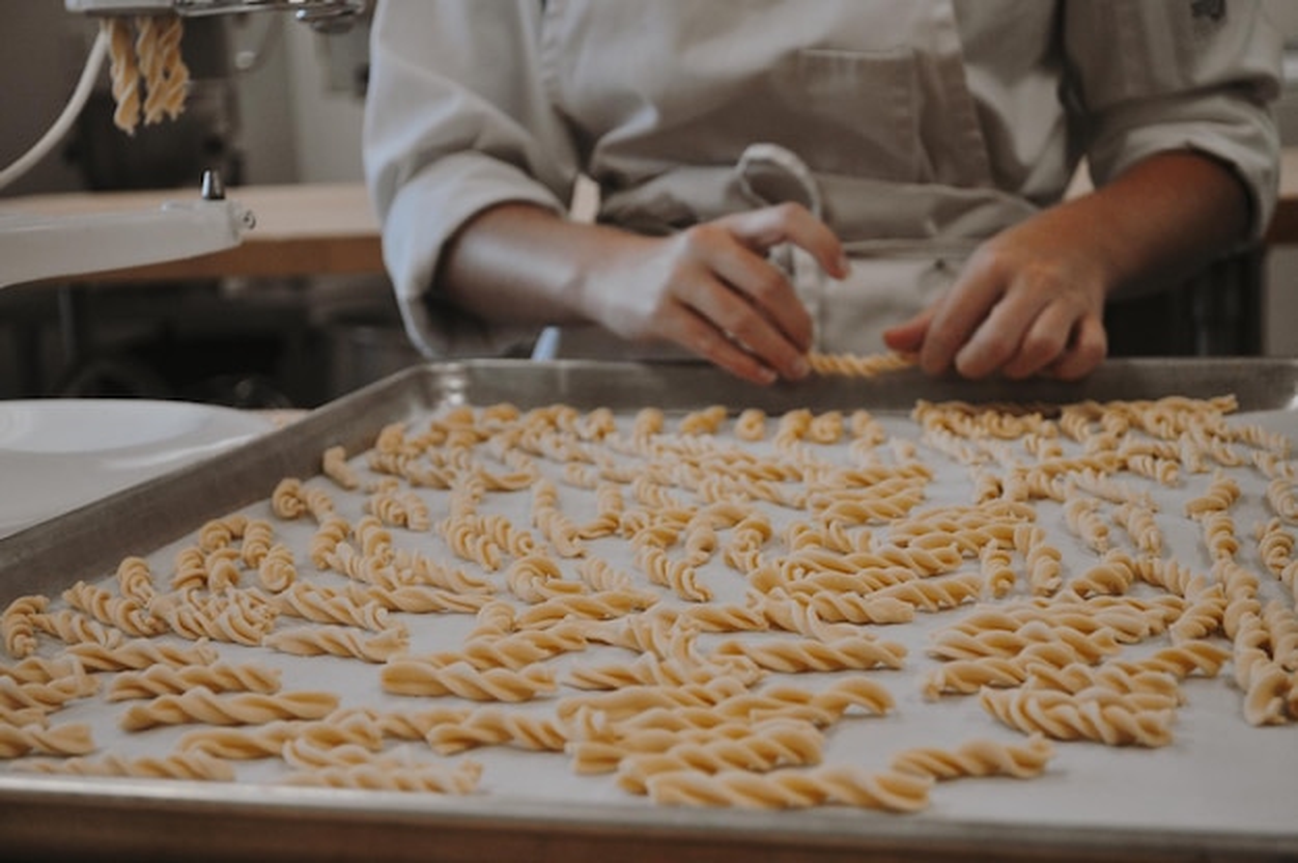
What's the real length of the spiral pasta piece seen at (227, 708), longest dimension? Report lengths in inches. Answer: About 2.4 in.
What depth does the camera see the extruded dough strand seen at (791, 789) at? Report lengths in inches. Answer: About 23.4 in.
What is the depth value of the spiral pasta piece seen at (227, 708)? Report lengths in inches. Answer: It's roughly 25.5 in from the lens.
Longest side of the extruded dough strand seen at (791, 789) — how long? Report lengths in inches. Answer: Around 2.9 in, longest side.
